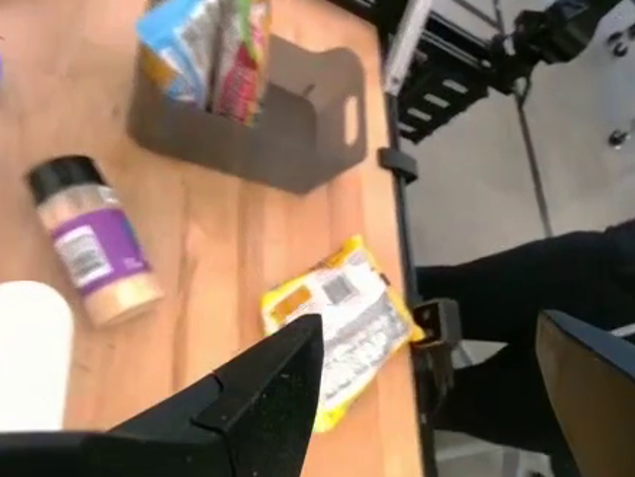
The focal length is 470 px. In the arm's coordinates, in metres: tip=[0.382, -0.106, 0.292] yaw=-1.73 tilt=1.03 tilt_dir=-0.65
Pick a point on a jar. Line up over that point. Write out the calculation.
Jar: pixel (96, 240)
Going straight down, the gripper lands at: (131, 444)
Offset right in the image ≈ -0.059 m
Offset up in the image ≈ 0.112 m
Image right, in the arm's axes = (cos(yaw), sin(yaw)) = (cos(-1.73), sin(-1.73)) = (-0.159, -0.987)
Image up, in the arm's axes = (-sin(yaw), cos(yaw)) = (0.987, -0.159)
Move = offset right * image right + offset up * image up = -0.059 * (-0.159, -0.987) + 0.112 * (0.987, -0.159) = (0.120, 0.040) m
Goal = tip + move = (0.382, -0.106) + (0.120, 0.040) = (0.502, -0.066) m
Distance to move = sqrt(0.120^2 + 0.040^2) = 0.126 m
Lined up before the move (within 0.02 m)? 0.126 >= 0.02, so no
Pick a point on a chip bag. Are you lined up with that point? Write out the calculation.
Chip bag: pixel (343, 327)
Going straight down, the gripper lands at: (131, 444)
Offset right in the image ≈ 0.135 m
Offset up in the image ≈ 0.098 m
Image right, in the arm's axes = (cos(yaw), sin(yaw)) = (cos(-1.73), sin(-1.73)) = (-0.159, -0.987)
Image up, in the arm's axes = (-sin(yaw), cos(yaw)) = (0.987, -0.159)
Move = offset right * image right + offset up * image up = 0.135 * (-0.159, -0.987) + 0.098 * (0.987, -0.159) = (0.075, -0.149) m
Goal = tip + move = (0.382, -0.106) + (0.075, -0.149) = (0.457, -0.255) m
Distance to move = sqrt(0.075^2 + (-0.149)^2) = 0.167 m
Lined up (within 0.02 m)? 0.167 >= 0.02, so no
